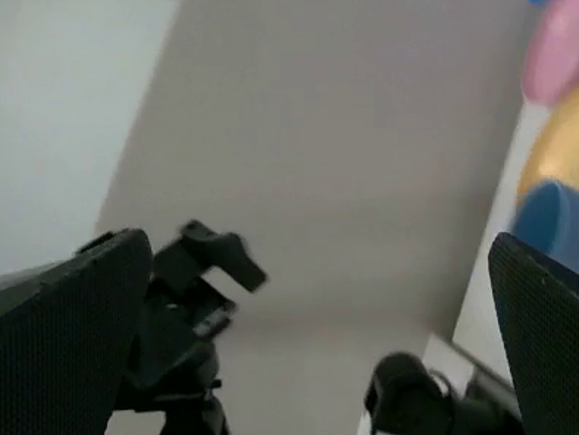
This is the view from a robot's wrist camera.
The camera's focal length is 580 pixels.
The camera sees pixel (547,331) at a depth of 10.5 cm.
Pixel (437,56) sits 88.9 cm from the camera.
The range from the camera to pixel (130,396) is 56.0 cm.
